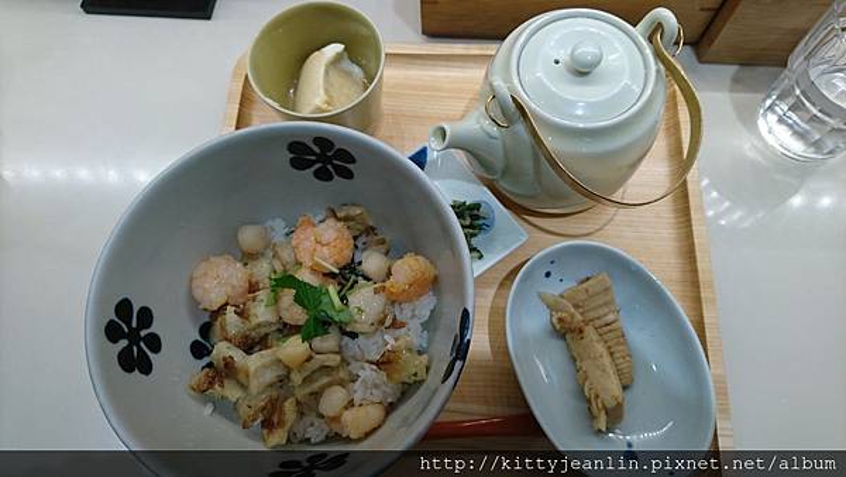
For the wooden tray versus the white ceramic teapot, the deeper object is the wooden tray.
The span of the wooden tray from edge to edge is 25.7 centimetres.
The longest measurement of the wooden tray is around 36.6 centimetres.
To grasp the white oval plate, the gripper must open about 10.2 centimetres.
The teapot lid is approximately 6.6 centimetres in width.
The camera sees the white oval plate at a depth of 43.6 centimetres.
The camera is separated from the teapot lid by 38.7 centimetres.
